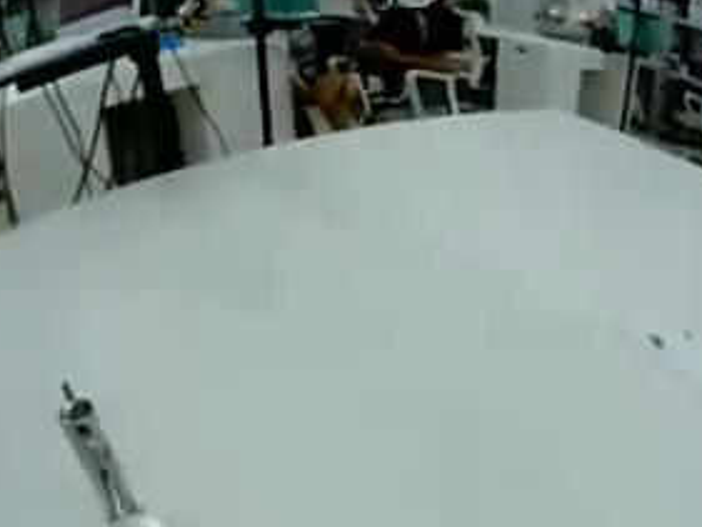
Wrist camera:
### Determine whether the spot at pixel (550, 358) or the spot at pixel (288, 93) is closer to the camera.
the spot at pixel (550, 358)

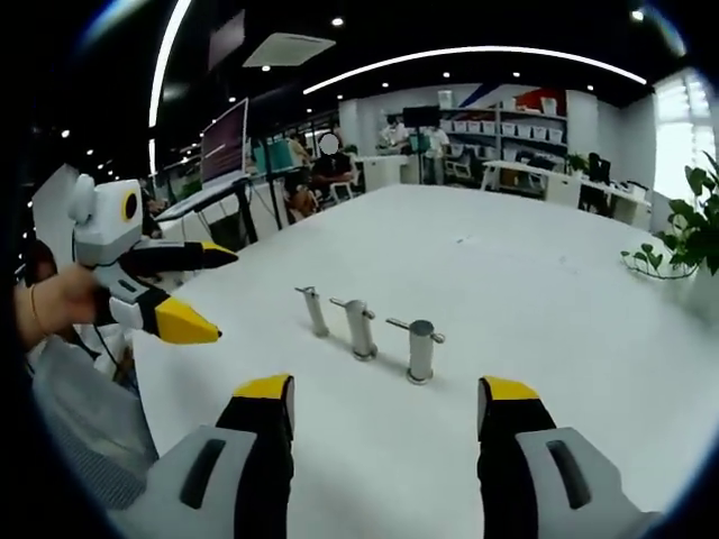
### Determine whether the spot at pixel (243, 146) or the spot at pixel (501, 146) is closer to the camera.
the spot at pixel (243, 146)

